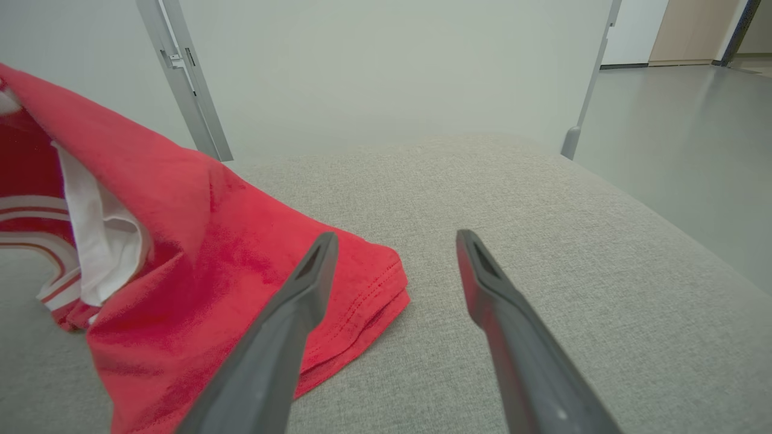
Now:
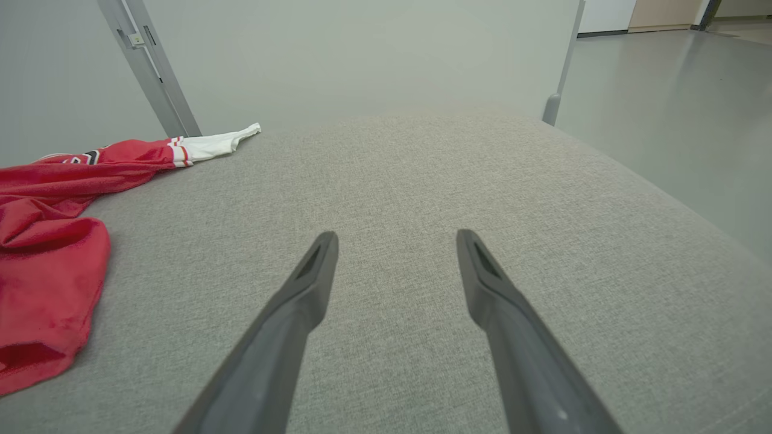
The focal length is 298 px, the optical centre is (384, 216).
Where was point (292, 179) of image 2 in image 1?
[320, 205]
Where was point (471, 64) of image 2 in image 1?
[492, 95]
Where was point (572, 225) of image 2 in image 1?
[596, 267]
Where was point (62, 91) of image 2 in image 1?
[103, 104]
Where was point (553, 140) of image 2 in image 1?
[576, 178]
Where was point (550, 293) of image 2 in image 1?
[575, 337]
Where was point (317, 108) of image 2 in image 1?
[341, 131]
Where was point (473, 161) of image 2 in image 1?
[496, 195]
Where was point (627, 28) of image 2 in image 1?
[648, 61]
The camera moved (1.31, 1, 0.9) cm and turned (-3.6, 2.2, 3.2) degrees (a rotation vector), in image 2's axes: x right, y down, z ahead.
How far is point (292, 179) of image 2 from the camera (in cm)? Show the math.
Match in image 1: (320, 205)
Lens distortion: small
Without the rotation = (320, 205) rotated by (3.6, -2.2, -3.2) degrees = (307, 190)
Shift in x = 307 - 292 = 15 px
Pixels from centre = 307 - 384 = -77 px
Depth = (focal length * move right - pixels from centre * move ahead) / shift = (298 * 1.31 - (-77) * 0.9) / 15 = (390.38 - (-69.3)) / 15 = 459.68 / 15 = 30.6 cm
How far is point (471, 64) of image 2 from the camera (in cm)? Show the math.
Match in image 1: (492, 95)
Lens distortion: small
Without the rotation = (492, 95) rotated by (3.6, -2.2, -3.2) degrees = (475, 69)
Shift in y = 69 - 64 = 5 px, too small to triangulate
Depth by eye ~ 75.8 cm
